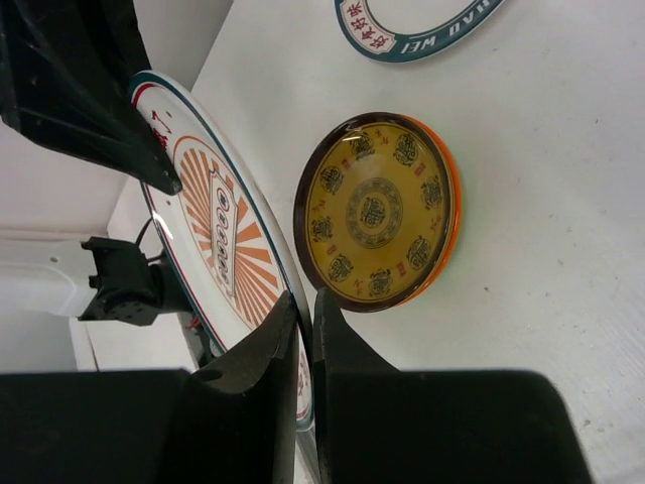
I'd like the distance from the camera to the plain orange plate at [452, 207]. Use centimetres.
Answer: 25.0
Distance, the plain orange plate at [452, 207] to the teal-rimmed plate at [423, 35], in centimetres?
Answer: 14.1
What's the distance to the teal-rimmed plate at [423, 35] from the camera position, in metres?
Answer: 0.296
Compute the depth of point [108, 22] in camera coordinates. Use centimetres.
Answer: 17.2
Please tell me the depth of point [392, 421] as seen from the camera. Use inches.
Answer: 1.2
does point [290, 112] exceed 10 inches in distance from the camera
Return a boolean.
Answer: True
